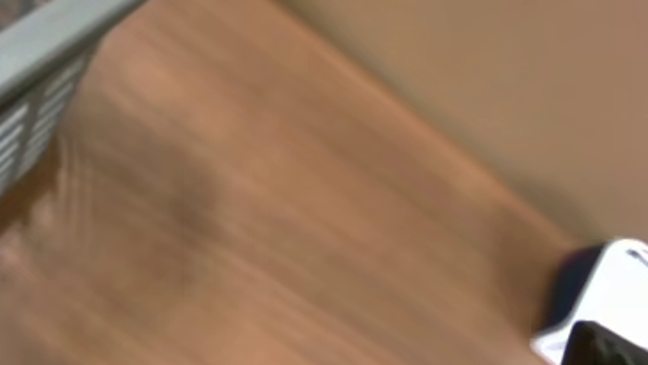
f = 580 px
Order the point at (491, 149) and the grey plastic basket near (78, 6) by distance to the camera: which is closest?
The grey plastic basket near (78, 6) sits closer.
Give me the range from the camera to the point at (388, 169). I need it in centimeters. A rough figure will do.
57 centimeters or so.
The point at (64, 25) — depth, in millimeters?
Approximately 162 millimeters.
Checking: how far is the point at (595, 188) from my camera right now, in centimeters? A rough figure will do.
That's 61 centimeters.
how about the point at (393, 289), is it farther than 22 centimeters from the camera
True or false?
true
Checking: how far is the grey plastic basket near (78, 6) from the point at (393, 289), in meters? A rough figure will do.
0.41 meters or so.
